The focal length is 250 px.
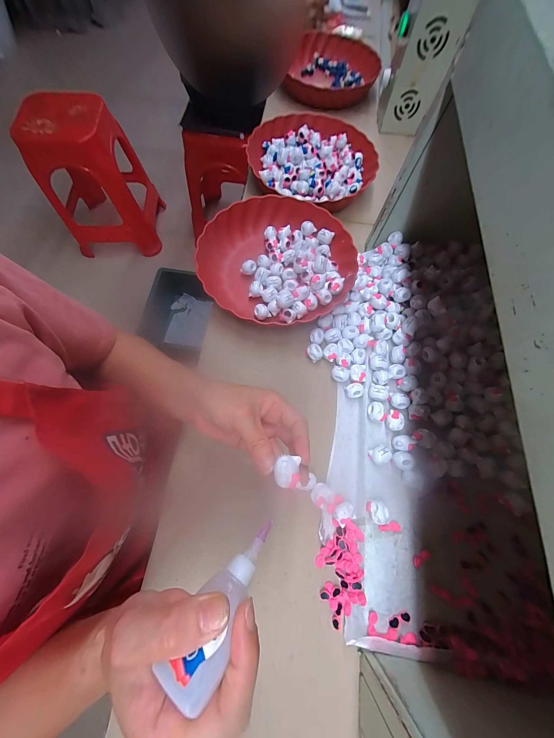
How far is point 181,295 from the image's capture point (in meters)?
1.178

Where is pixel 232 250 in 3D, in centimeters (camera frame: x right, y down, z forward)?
(-7.6, -20.6, 44.0)

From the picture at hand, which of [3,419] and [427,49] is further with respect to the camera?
[427,49]

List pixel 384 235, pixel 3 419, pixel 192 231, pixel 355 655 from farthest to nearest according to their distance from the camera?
pixel 192 231 > pixel 384 235 > pixel 355 655 > pixel 3 419

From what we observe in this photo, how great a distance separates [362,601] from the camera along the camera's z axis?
282mm

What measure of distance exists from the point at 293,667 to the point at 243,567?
23.3 cm

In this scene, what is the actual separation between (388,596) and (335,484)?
0.123 metres

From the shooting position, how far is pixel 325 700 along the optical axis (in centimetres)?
26.2

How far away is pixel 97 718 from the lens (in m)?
0.859

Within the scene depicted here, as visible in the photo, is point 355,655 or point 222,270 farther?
point 222,270

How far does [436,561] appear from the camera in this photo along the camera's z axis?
0.951 ft

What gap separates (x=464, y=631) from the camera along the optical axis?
0.889ft

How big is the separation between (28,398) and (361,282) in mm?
412

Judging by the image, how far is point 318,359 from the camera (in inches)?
14.95

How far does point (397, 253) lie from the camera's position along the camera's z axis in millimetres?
412

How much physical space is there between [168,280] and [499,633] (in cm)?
130.6

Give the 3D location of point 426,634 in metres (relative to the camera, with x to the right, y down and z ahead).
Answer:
(0.159, 0.282, 0.269)

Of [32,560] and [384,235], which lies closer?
[32,560]

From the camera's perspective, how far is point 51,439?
0.645 ft

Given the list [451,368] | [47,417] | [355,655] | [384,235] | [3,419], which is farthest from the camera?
[384,235]

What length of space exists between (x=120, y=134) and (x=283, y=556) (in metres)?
1.610

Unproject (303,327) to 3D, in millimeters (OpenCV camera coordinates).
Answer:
(41, -66, 396)

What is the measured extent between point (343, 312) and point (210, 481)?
316mm
